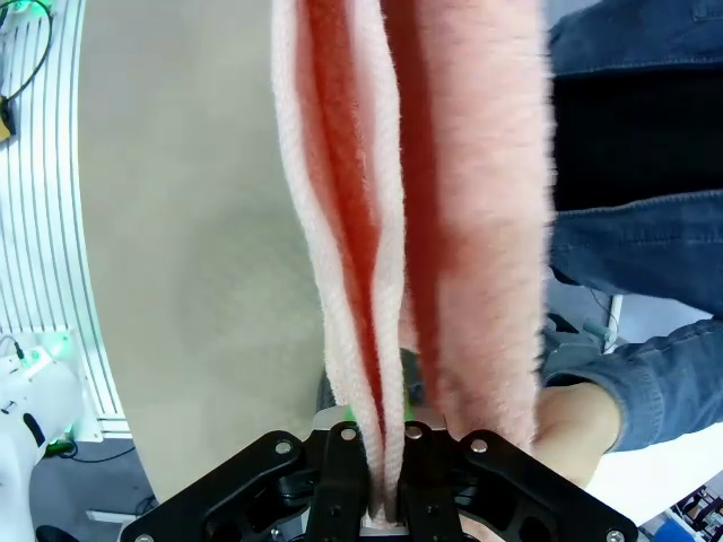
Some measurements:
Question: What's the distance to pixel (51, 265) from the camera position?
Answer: Roughly 58.1 cm from the viewpoint.

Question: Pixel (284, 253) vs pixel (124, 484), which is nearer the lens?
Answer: I'd say pixel (284, 253).

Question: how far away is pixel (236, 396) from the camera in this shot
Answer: 55.5 cm from the camera.

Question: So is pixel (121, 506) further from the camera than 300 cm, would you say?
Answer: No

